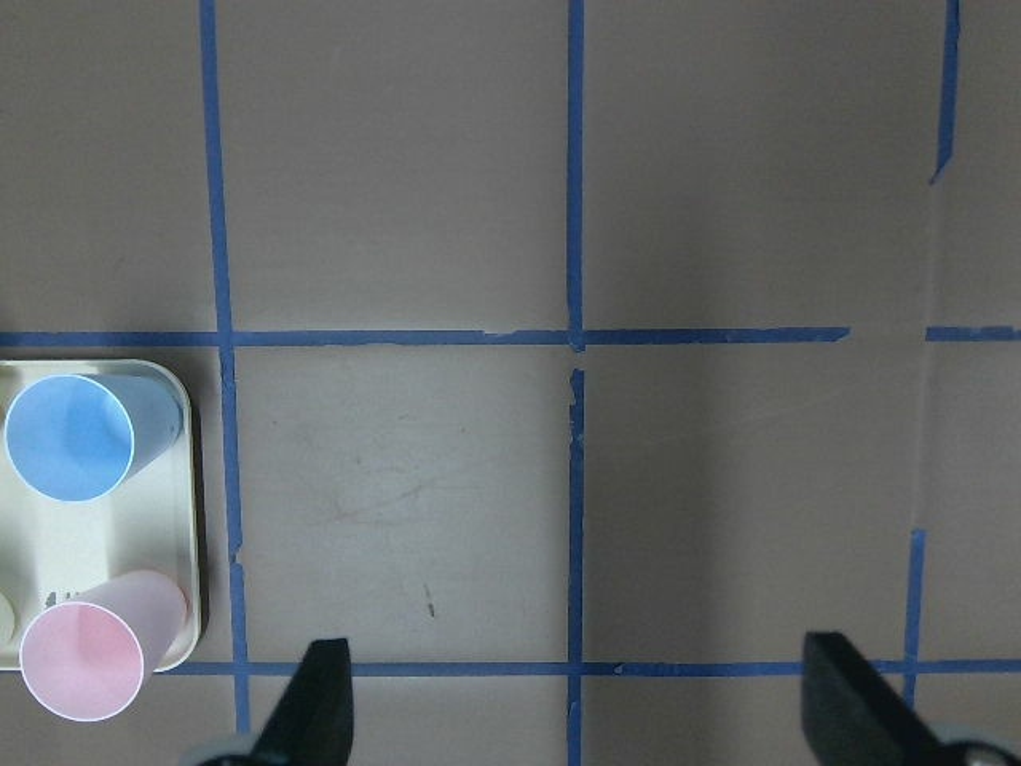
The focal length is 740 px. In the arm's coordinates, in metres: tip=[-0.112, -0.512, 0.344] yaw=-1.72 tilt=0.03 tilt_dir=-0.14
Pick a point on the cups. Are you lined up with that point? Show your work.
Cups: at (147, 613)
Going straight down, the gripper lands at: (537, 429)
Error right in the picture ≈ -0.254 m
Error up in the picture ≈ -0.107 m
Picture right, in the arm's axes = (cos(yaw), sin(yaw)) = (cos(-1.72), sin(-1.72)) = (-0.149, -0.989)
Picture up, in the arm's axes = (-sin(yaw), cos(yaw)) = (0.989, -0.149)
Move = error right × picture right + error up × picture up = -0.254 × (-0.149, -0.989) + (-0.107) × (0.989, -0.149) = (-0.068, 0.267) m
Goal = tip + move = (-0.112, -0.512) + (-0.068, 0.267) = (-0.180, -0.245) m
Distance to move = √((-0.068)² + 0.267²) = 0.276 m
Lined up (within 0.02 m)? 0.276 ≥ 0.02, so no
